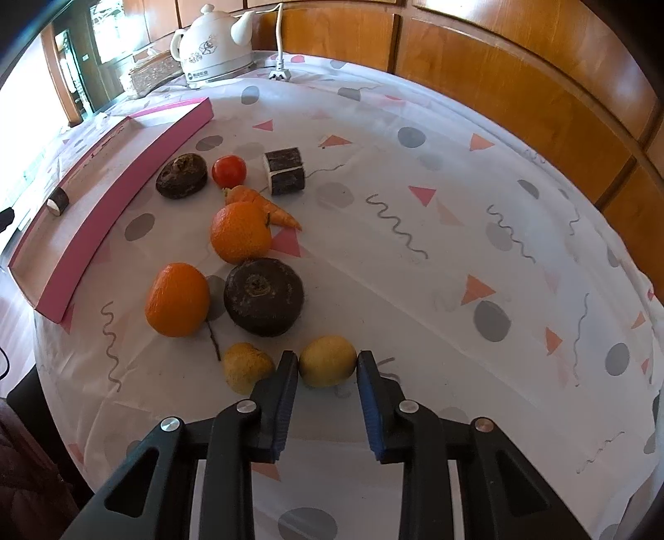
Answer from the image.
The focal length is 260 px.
Q: For the small round yellow fruit at pixel (327, 360) and the dark cut cylinder at pixel (286, 170) to be equally far from the camera by moving only the small round yellow fruit at pixel (327, 360), should the small round yellow fruit at pixel (327, 360) go away from the camera or toward the camera?
A) away from the camera
B) toward the camera
A: A)
Q: If the robot must leave behind whichever item appears nearer the top of the photo, which of the dark cut cylinder at pixel (286, 170) or the small round yellow fruit at pixel (327, 360) does it take?
A) the small round yellow fruit
B) the dark cut cylinder
A: A)
Q: If a radar at the camera scanned the scene, which of the small round yellow fruit at pixel (327, 360) or the red tomato at pixel (229, 170) would give the shorter echo delay?
A) the small round yellow fruit
B) the red tomato
A: A)
Q: Is more or less of the red tomato at pixel (229, 170) found on the photo's left half than on its right half?
A) less
B) more
A: B)
